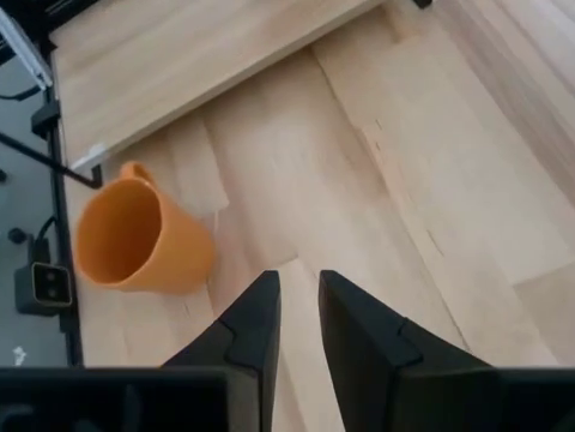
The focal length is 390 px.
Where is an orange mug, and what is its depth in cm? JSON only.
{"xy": [163, 264], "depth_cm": 29.2}
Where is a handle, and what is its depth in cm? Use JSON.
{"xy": [133, 172], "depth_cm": 33.3}
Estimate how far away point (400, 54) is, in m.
0.372
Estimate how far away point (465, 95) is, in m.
0.338
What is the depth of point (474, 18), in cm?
35.9
